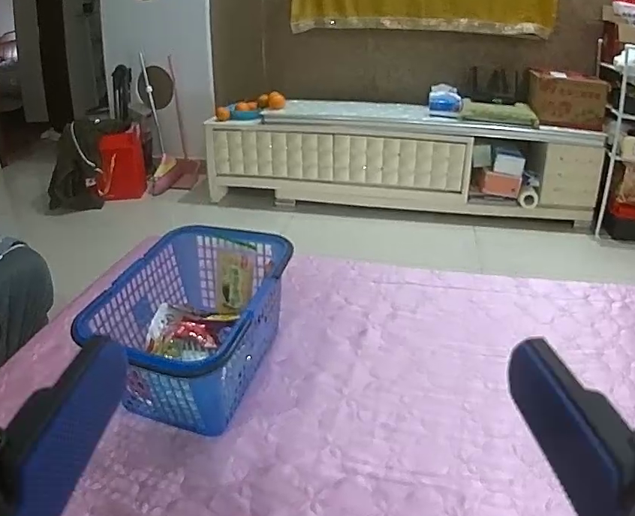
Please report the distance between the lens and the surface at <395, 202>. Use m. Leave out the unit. 1.877
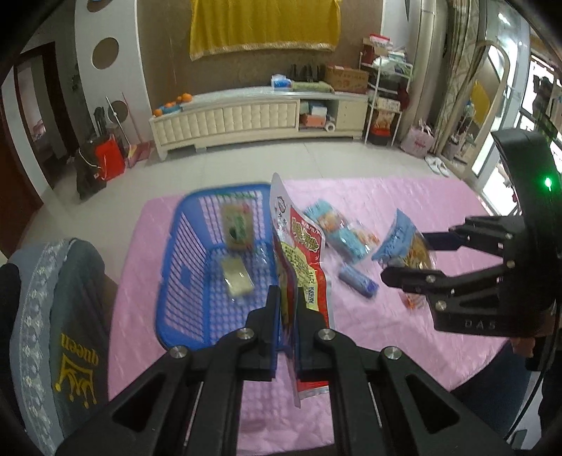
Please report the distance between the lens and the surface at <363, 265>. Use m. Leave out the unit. 0.408
